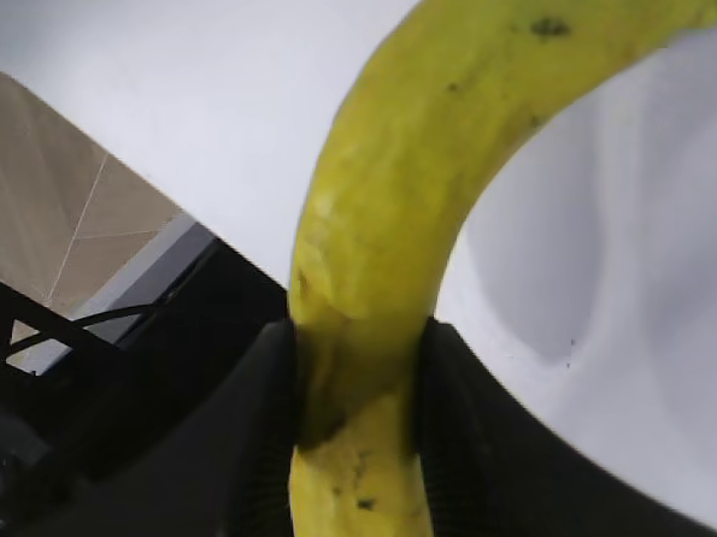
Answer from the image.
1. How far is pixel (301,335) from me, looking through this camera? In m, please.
It's 0.106 meters away.
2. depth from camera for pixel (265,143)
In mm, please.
I'd estimate 218 millimeters.
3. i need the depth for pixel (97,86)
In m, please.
The camera is 0.238 meters from pixel (97,86).
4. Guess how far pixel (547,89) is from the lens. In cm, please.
Around 9.6 centimeters.
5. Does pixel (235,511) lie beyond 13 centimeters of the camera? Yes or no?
No.
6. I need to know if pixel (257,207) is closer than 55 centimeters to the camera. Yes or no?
Yes.
